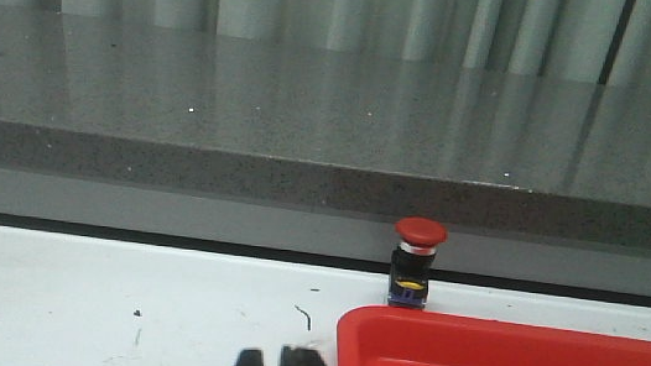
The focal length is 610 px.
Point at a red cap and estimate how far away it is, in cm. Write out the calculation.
Location: (417, 231)
Opposite edges: (397, 232), (447, 232)
Size in pixels = 447 - 397 = 50 px
True size: about 3.7 cm
Distance from the camera = focal length * true size / size in pixels = 610 * 3.7 / 50 = 45.1 cm
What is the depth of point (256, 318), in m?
0.460
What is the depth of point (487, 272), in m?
0.556
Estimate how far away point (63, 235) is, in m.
0.545
